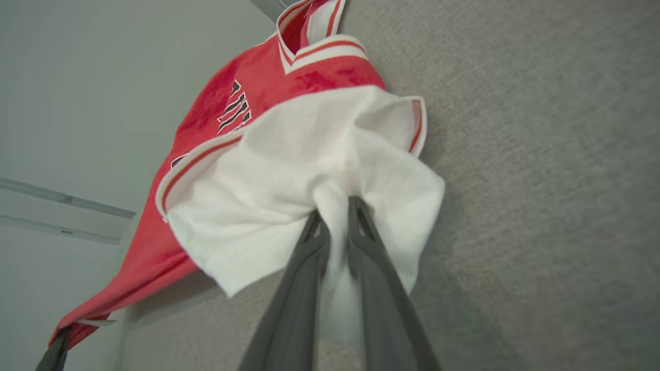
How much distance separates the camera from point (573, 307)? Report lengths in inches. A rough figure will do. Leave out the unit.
3
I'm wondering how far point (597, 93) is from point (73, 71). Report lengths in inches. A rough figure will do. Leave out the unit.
35
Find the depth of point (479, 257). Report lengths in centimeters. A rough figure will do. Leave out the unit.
9
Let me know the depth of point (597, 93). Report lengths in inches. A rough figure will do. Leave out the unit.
3
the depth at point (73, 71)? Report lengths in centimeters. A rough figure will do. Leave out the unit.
57
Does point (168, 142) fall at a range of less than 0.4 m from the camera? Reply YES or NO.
NO
